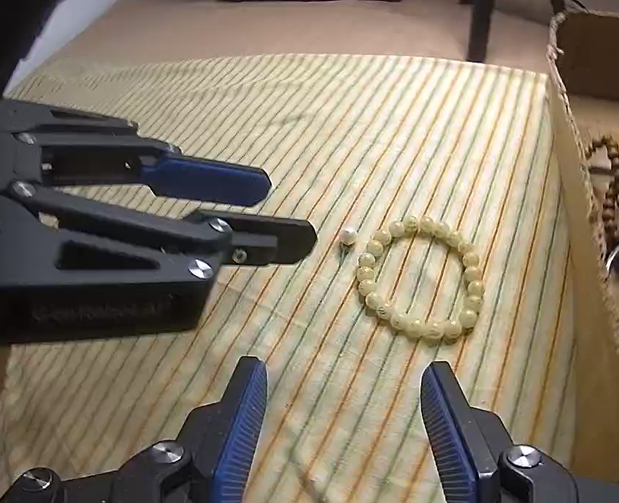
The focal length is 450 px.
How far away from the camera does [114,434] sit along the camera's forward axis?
0.178 m

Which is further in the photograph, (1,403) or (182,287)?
(1,403)

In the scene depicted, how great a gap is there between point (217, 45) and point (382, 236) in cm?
29.4

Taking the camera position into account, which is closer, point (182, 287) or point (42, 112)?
point (182, 287)

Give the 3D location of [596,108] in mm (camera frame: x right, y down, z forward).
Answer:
(184, -93, 236)

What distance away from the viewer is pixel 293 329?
194mm

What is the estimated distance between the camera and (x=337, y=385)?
6.86 inches

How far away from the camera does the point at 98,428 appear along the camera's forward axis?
0.181m

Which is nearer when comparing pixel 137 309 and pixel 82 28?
pixel 137 309

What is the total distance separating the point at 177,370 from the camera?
19.2cm

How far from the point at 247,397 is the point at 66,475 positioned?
145mm

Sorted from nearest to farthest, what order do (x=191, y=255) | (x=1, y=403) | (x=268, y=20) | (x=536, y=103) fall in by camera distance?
(x=191, y=255), (x=1, y=403), (x=536, y=103), (x=268, y=20)

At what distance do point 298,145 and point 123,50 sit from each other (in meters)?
0.311

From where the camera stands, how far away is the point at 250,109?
1.006 feet

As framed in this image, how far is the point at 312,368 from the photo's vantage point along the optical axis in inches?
7.14

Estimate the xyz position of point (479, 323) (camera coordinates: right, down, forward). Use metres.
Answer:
(0.071, 0.030, 0.177)

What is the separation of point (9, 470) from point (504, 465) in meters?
0.230

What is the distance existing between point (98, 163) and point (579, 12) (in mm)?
274

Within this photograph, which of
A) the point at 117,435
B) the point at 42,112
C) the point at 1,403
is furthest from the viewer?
the point at 1,403

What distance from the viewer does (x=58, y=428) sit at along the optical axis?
0.185m

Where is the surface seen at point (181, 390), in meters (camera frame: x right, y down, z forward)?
(-0.057, 0.061, 0.186)

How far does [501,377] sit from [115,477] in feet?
0.478

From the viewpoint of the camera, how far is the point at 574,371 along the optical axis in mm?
154
